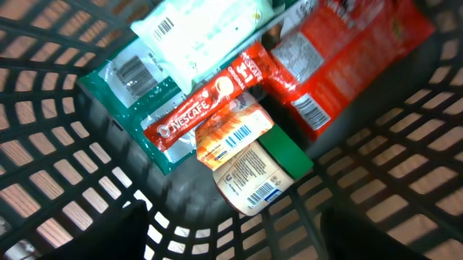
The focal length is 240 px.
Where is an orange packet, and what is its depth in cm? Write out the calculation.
Pixel: (241, 121)
Edges: (196, 155), (261, 106)
Size in pixels = √((261 - 196)² + (155 - 106)²) = 81 px
Real size ≈ 7.3 cm
Distance = focal length · real size / size in pixels = 240 · 7.3 / 81 = 21.6 cm
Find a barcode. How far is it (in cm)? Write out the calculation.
Pixel: (314, 115)
Edges: (303, 118), (318, 104)
Size in pixels = √((318 - 303)² + (118 - 104)²) = 21 px
Real size ≈ 2.0 cm
Distance = focal length · real size / size in pixels = 240 · 2.0 / 21 = 22.9 cm
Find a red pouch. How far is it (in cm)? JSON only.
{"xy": [253, 66], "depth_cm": 22.1}
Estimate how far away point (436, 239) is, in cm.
13.3
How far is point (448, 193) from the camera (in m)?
0.147
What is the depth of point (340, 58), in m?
0.219
